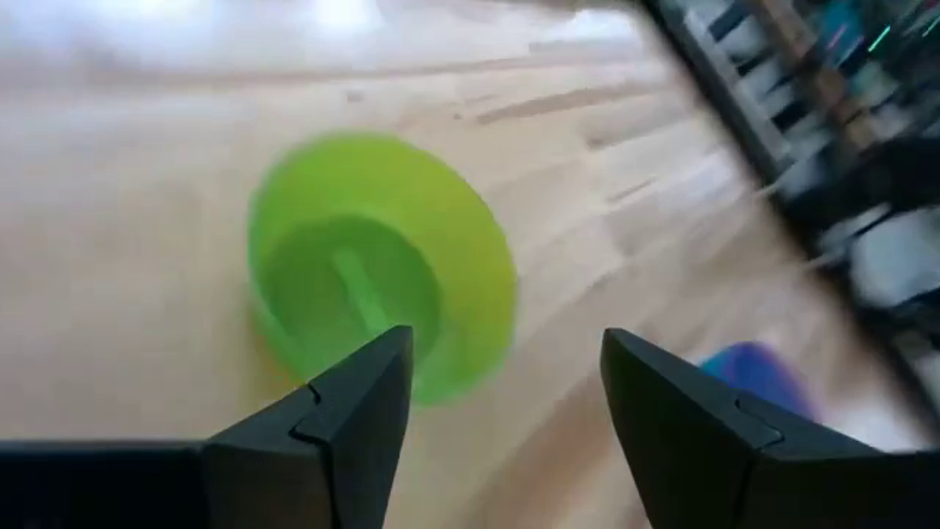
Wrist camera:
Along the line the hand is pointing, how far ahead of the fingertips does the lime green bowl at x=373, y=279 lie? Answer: 12.3 cm
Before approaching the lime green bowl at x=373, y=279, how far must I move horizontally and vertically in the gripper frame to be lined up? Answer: 6.0 cm left, then 3.0 cm down
